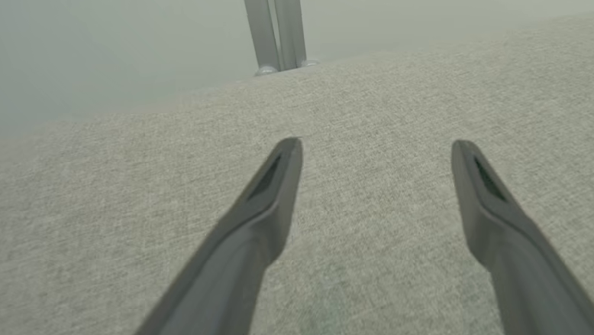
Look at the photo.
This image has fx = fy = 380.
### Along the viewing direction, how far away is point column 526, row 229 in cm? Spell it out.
Seven centimetres

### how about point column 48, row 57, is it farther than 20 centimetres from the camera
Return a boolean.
True

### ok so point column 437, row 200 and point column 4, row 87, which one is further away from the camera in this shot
Point column 4, row 87

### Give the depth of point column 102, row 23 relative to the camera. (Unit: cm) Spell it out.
Fifty-one centimetres

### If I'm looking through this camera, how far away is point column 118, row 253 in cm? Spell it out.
Sixteen centimetres

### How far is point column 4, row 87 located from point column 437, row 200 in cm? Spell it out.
Fifty-eight centimetres

